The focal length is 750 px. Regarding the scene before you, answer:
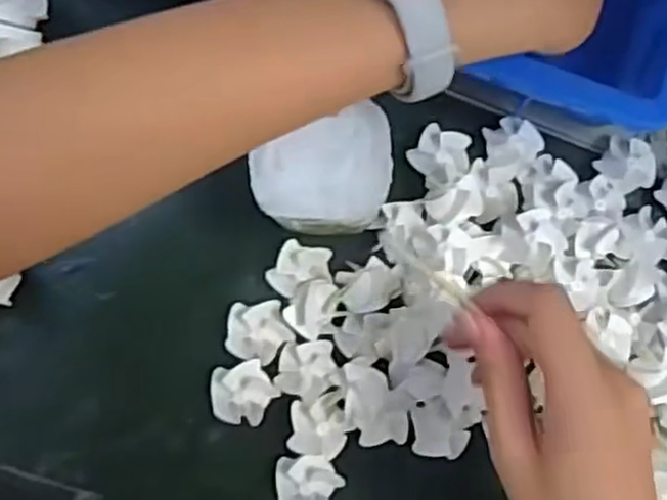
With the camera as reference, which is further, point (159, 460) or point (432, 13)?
point (159, 460)

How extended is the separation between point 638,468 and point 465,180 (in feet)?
0.578

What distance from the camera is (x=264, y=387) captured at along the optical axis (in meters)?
0.412

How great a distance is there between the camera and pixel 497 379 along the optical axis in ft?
0.966

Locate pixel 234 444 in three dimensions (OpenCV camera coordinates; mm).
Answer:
(-49, 104, 421)

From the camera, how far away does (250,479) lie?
0.419m

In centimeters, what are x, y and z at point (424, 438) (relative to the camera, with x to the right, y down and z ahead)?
(5.1, 10.1, 40.5)

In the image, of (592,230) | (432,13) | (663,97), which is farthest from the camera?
(592,230)

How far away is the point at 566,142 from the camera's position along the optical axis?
0.420m

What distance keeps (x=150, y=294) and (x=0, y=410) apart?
0.309 feet

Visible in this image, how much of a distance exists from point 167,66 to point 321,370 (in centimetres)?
19.5

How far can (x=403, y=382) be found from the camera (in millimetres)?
400

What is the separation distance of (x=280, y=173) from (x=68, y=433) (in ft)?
0.599

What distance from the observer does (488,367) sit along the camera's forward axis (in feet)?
0.972

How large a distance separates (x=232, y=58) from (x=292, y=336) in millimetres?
185

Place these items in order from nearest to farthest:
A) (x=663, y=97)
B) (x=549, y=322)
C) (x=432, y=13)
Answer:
(x=432, y=13)
(x=549, y=322)
(x=663, y=97)

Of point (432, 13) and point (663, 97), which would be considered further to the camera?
point (663, 97)

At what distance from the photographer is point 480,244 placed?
388mm

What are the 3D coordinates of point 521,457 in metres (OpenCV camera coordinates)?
(0.074, 0.081, 0.285)

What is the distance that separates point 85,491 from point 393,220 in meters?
0.215

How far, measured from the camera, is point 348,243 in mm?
419

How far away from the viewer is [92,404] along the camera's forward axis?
42.3 cm
